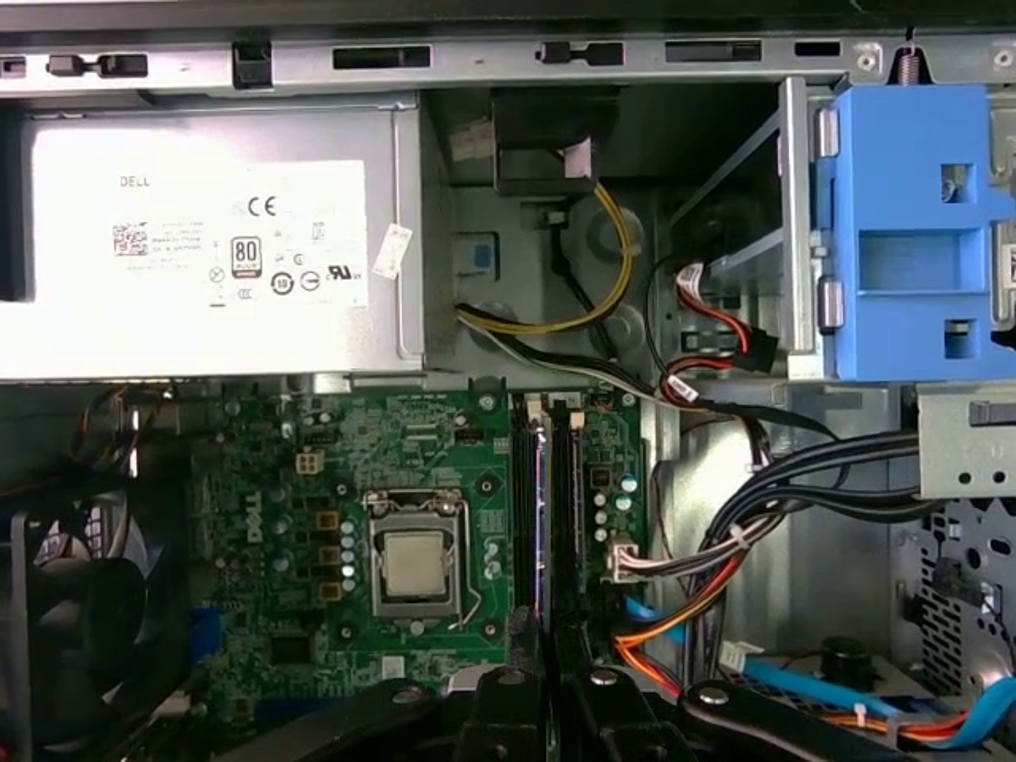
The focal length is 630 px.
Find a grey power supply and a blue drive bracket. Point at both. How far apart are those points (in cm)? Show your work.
Grey power supply: pixel (205, 238), depth: about 18.2 cm
Blue drive bracket: pixel (913, 238), depth: about 17.4 cm
Difference across the image: about 20.1 cm
Depth difference = 18.2 - 17.4 = 0.8 cm
Distance = sqrt(difference across the image^2 + depth difference^2) = sqrt(20.1^2 + 0.8^2) = 20.1 cm
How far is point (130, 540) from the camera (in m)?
0.246
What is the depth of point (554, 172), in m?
0.188
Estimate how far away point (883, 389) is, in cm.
28.2
